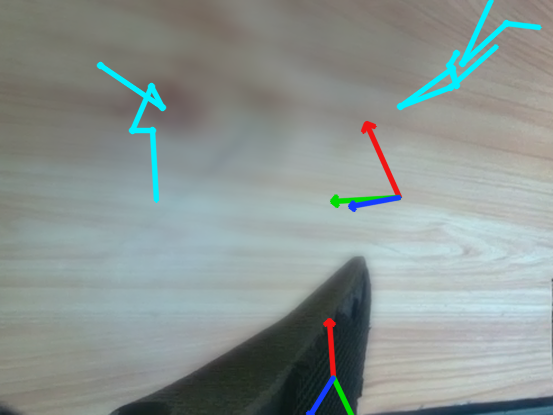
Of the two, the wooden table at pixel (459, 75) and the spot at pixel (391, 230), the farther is the spot at pixel (391, 230).
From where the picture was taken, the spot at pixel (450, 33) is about 15.5 cm away.
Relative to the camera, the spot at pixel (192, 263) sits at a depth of 18.5 cm.
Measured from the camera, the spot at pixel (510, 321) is 24.3 cm away.
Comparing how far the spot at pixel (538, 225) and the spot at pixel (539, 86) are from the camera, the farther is the spot at pixel (538, 225).
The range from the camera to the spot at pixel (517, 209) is 20.3 cm.
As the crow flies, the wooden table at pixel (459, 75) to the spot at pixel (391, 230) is 5.0 cm.
